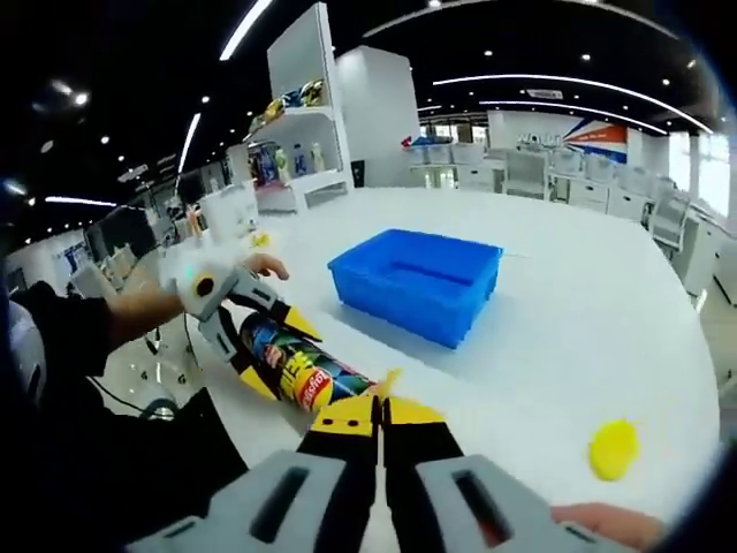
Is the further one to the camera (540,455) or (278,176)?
(278,176)

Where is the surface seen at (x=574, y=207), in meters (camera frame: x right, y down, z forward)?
(0.784, -0.282, 0.725)

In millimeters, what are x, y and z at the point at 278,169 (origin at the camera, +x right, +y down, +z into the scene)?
(-536, -560, 1097)

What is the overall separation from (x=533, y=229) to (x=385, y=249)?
0.44 meters

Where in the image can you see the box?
(417, 282)

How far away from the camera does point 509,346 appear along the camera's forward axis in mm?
269

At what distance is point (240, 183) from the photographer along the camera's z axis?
3.208 feet

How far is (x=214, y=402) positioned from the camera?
0.24m

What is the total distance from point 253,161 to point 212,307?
1448 mm

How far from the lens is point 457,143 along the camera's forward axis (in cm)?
224.3

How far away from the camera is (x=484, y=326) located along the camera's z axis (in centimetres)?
30.8

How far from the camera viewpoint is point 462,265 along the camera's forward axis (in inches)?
15.31

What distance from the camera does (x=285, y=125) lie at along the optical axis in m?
1.07

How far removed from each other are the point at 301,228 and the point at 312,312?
0.56 m

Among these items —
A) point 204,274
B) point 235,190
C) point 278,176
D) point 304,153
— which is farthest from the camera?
point 304,153

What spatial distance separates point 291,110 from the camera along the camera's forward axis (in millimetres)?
915

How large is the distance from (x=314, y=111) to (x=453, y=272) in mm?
1134

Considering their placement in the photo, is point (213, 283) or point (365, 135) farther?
point (365, 135)
